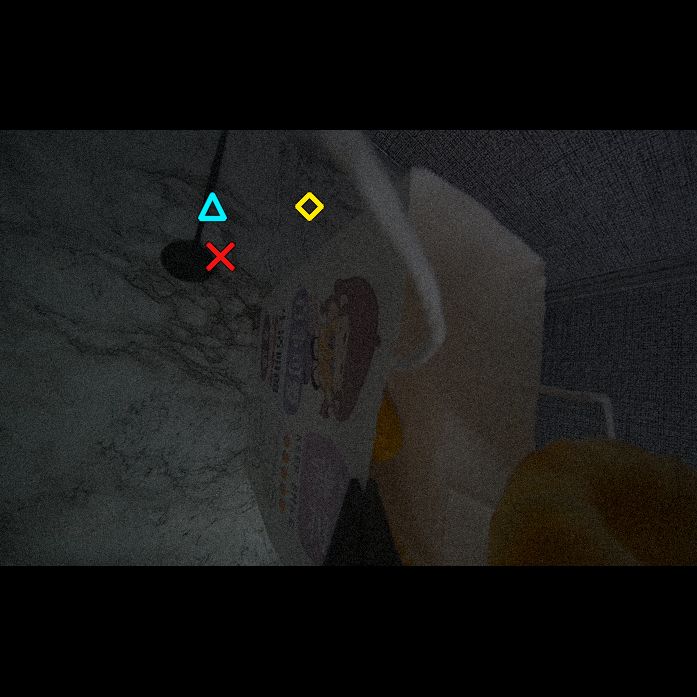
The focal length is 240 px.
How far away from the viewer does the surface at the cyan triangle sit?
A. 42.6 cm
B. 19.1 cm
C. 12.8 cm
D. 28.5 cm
D
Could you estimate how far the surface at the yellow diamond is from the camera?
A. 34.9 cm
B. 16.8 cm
A
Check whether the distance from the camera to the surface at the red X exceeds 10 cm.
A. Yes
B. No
A
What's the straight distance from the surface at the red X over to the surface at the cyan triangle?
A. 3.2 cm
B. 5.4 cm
B
